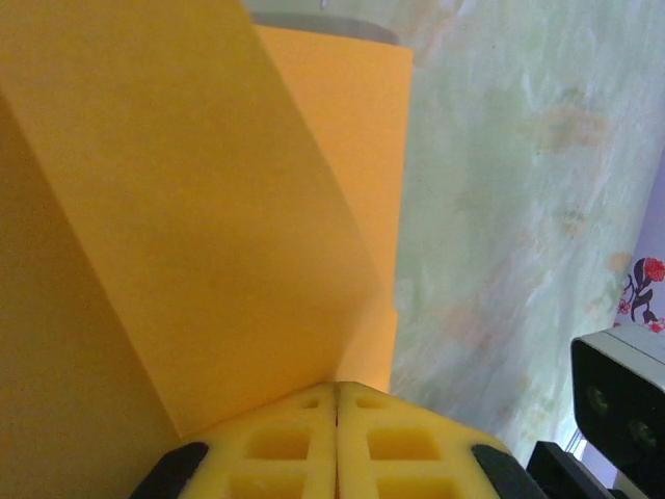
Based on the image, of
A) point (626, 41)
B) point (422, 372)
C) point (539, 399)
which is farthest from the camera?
point (539, 399)

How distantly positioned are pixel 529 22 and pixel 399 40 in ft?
0.228

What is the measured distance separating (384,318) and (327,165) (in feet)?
0.149

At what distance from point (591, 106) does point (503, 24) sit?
4.69 inches

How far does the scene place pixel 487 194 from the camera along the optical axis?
0.442 ft

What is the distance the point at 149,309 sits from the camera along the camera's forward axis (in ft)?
0.187

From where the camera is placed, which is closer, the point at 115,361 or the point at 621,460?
the point at 115,361

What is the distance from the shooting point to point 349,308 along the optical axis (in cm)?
9.0

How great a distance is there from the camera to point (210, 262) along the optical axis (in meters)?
0.062

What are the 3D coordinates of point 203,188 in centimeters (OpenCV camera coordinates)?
(-1.8, -0.9, 5.8)

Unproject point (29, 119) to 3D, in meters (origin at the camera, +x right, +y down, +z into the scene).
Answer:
(-0.032, -0.014, 0.042)

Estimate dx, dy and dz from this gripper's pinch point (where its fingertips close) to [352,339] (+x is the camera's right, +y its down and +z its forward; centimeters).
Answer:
(0.4, -0.9, -0.1)

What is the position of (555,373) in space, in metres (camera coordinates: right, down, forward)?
(0.167, 0.093, 0.303)

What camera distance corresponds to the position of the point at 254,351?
7.3 centimetres

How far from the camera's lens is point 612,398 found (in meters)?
0.138

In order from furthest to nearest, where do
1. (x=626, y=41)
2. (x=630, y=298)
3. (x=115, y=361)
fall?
(x=630, y=298)
(x=626, y=41)
(x=115, y=361)

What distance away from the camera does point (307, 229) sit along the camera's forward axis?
0.246 ft

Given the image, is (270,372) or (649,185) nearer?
(270,372)

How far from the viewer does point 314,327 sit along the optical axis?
83 millimetres

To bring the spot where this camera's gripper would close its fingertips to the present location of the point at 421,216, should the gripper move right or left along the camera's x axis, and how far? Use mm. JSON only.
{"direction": "right", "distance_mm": 22}

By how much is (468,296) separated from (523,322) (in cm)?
7.9

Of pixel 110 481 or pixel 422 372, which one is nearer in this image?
pixel 110 481

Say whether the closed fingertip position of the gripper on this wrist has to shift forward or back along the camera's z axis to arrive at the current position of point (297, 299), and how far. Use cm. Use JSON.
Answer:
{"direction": "back", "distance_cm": 1.8}

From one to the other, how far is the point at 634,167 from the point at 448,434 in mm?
379

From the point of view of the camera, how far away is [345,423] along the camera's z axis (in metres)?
0.070

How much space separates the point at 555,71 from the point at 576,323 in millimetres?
234

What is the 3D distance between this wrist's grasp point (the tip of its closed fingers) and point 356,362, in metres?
0.006
